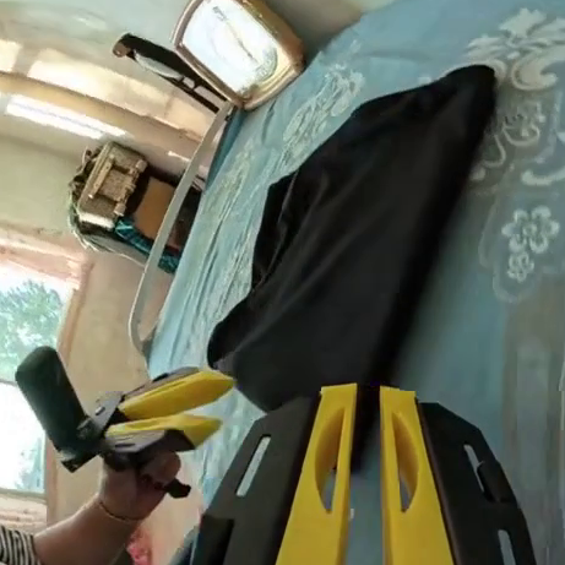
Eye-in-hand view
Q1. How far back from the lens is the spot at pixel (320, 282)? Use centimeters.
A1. It's 25.9 centimeters away.

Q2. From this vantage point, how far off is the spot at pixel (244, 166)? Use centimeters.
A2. Estimated at 71.1 centimeters.

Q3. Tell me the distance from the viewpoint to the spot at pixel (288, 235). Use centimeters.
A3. Looks like 35.0 centimeters.

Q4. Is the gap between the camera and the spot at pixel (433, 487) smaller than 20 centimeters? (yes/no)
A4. Yes.

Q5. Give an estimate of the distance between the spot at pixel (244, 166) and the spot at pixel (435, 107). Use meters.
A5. Straight line: 0.514 meters.

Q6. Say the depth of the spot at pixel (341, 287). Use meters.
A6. Looks like 0.239 meters.

